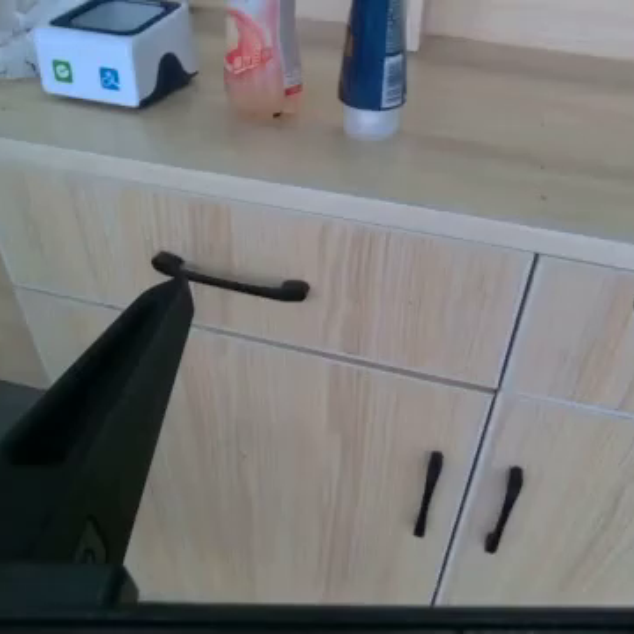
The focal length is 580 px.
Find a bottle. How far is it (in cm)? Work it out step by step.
Position in the image: (263, 46)
Edges: (226, 58), (298, 58)
Size in pixels = 298 - 226 = 72 px
Real size ≈ 5.9 cm
Distance from the camera = focal length × real size / size in pixels = 580 × 5.9 / 72 = 47.5 cm
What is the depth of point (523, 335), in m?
0.456
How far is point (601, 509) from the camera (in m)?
0.571
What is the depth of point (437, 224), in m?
0.414
